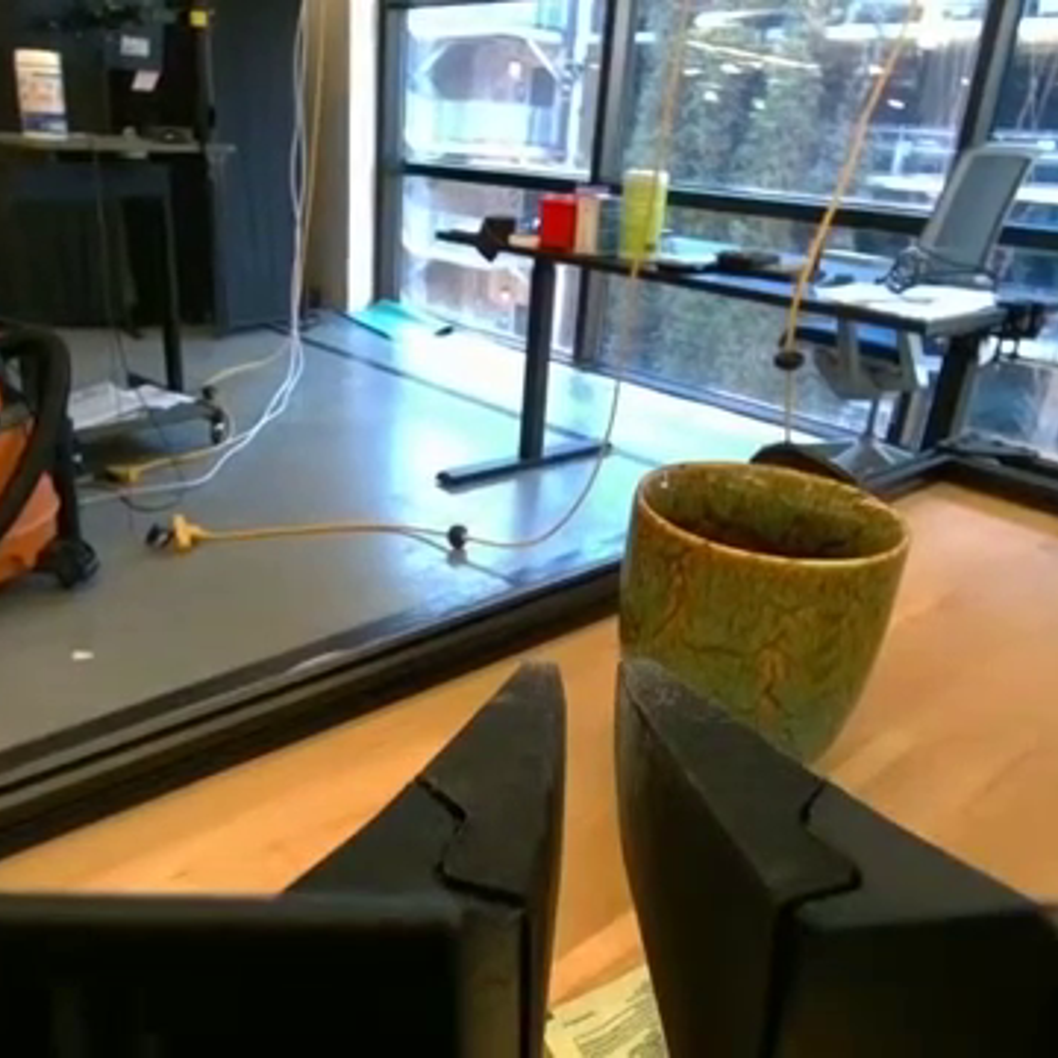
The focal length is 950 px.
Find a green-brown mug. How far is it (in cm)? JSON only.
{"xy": [797, 633], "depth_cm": 32.2}
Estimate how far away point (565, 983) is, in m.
0.290
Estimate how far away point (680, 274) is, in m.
2.405
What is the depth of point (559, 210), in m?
2.663
